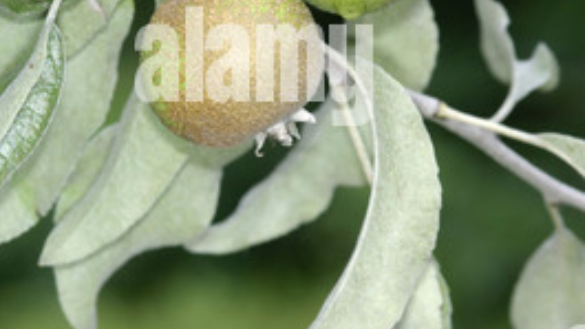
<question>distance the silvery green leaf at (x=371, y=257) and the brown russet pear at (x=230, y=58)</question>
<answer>Roughly 41 millimeters in a straight line.</answer>
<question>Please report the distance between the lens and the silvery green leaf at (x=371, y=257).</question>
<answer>345 millimeters from the camera.</answer>
